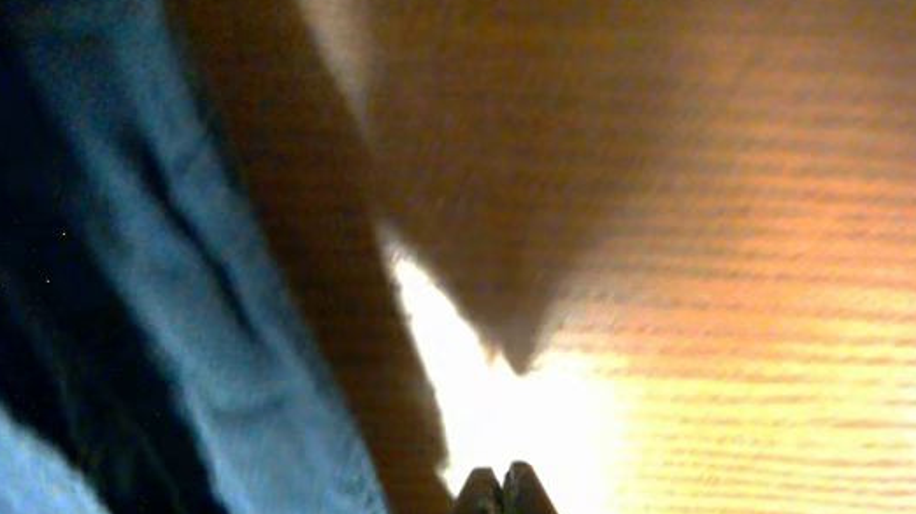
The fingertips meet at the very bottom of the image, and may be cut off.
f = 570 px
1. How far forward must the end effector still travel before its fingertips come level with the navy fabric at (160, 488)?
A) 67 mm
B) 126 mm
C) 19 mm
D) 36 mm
C
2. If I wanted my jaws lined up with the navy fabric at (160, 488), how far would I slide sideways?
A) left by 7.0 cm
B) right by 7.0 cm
A
